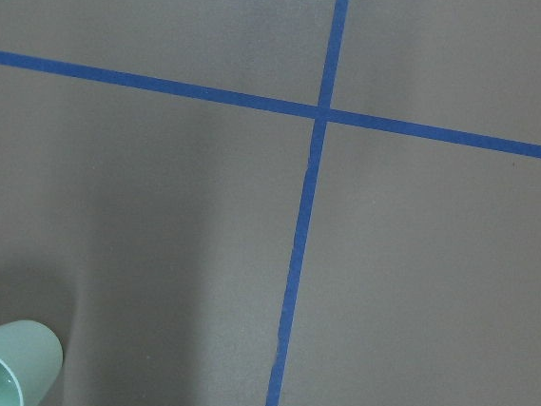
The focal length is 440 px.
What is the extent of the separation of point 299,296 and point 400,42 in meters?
0.218

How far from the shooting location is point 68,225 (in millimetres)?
343

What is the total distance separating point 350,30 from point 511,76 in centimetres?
13.5

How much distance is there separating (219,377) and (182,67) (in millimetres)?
247

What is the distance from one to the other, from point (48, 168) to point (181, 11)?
0.526 ft

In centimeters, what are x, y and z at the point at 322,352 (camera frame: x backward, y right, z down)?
(-35.5, 4.2, 12.0)

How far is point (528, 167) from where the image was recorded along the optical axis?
1.169 feet

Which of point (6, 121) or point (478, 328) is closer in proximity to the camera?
point (6, 121)

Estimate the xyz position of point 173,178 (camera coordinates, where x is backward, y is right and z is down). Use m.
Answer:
(-0.345, -0.076, -0.019)

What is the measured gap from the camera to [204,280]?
34.9cm

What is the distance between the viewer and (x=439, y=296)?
357 millimetres

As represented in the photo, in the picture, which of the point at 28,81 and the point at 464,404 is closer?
the point at 28,81

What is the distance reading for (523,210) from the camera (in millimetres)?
358

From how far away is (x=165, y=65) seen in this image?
34.1 centimetres

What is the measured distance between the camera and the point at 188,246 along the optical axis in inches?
13.67

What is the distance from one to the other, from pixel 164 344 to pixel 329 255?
0.490ft

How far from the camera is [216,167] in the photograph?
13.62 inches

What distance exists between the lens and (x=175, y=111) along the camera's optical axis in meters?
0.343

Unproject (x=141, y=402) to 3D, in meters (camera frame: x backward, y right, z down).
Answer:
(-0.350, -0.103, 0.159)

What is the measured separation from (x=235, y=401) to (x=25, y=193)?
0.233 m

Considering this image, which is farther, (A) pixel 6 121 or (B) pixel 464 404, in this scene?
(B) pixel 464 404
